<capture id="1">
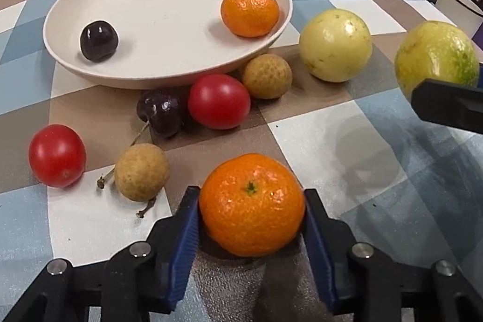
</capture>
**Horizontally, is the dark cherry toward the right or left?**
left

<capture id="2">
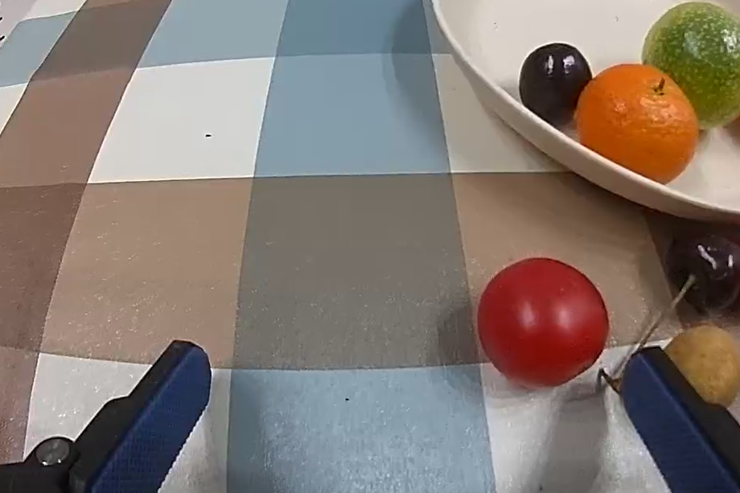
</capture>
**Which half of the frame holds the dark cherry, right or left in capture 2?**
right

